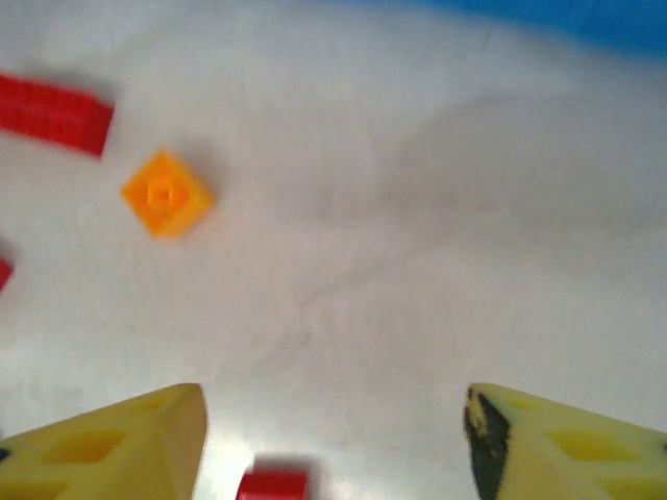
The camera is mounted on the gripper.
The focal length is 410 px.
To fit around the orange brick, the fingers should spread 3.7 centimetres.
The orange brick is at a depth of 20.1 centimetres.
